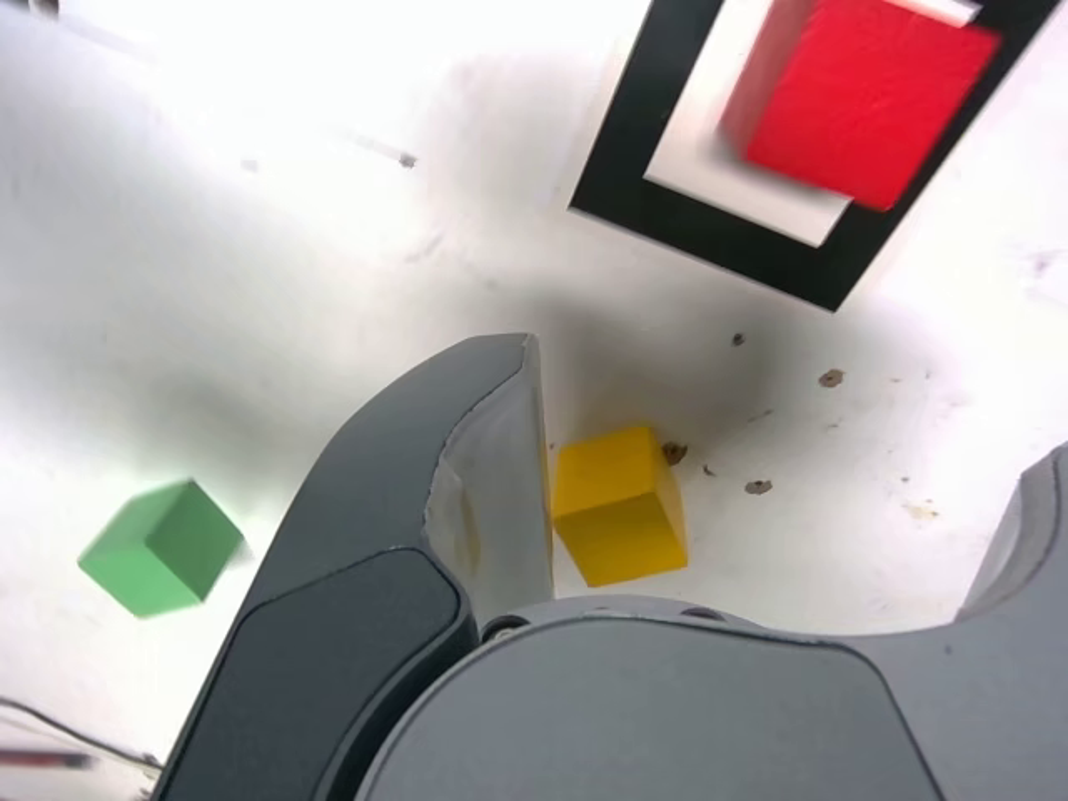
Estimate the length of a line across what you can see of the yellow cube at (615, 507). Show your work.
Real size ~ 5.4 cm
Endpoints: (600, 438), (632, 578)
Apparent size = sqrt((632 - 600)**2 + (578 - 438)**2) = 144 px
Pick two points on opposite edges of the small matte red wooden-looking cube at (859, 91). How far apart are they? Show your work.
Real size ~ 5.1 cm
Endpoints: (752, 50), (944, 125)
Apparent size = sqrt((944 - 752)**2 + (125 - 50)**2) = 206 px
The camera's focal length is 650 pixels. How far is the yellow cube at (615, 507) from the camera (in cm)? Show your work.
Depth = focal length * real size / apparent size = 650 * 5.4 / 144 = 24.4 cm
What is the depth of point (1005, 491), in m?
0.256
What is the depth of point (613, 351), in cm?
23.7
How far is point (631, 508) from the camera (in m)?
0.226
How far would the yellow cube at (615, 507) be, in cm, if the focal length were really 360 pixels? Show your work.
Depth = focal length * real size / apparent size = 360 * 5.4 / 144 = 13.5 cm
